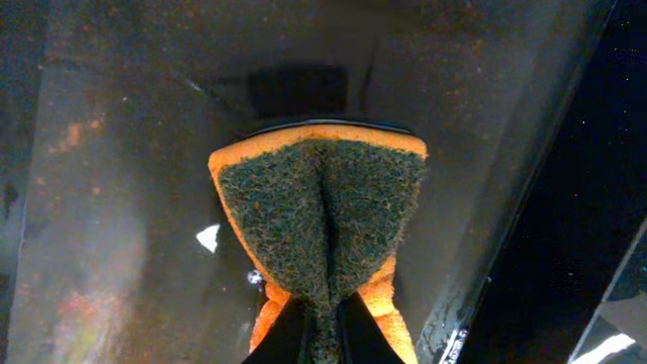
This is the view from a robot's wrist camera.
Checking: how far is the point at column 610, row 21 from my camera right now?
About 10.3 cm.
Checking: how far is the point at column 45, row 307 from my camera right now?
About 11.1 cm.
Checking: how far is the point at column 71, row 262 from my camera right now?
About 10.8 cm.
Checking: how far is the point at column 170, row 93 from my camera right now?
About 9.8 cm.
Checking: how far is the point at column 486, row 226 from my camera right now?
About 11.9 cm.
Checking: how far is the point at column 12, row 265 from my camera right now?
About 10.7 cm.
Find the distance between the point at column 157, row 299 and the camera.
About 11.5 cm.
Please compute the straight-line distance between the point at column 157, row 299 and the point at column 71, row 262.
About 3.0 cm.
